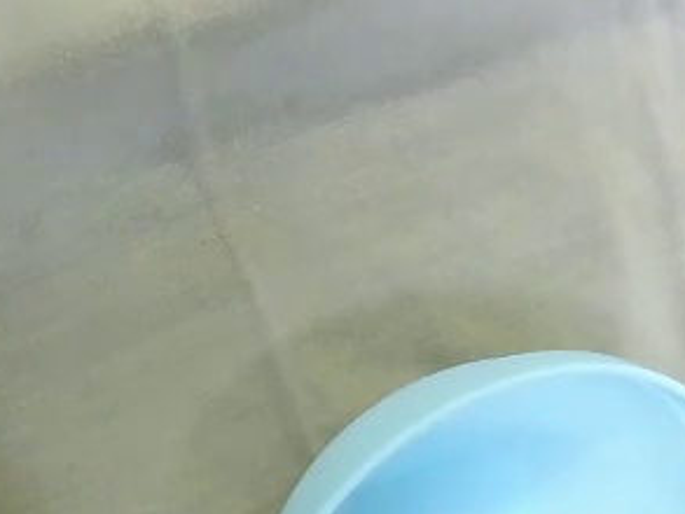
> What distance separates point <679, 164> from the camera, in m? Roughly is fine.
0.22 m
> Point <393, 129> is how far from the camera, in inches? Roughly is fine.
7 in
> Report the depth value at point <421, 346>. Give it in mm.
198 mm
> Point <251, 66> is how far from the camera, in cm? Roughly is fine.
16 cm
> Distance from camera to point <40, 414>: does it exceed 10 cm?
yes
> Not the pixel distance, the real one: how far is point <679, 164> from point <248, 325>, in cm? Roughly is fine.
13 cm
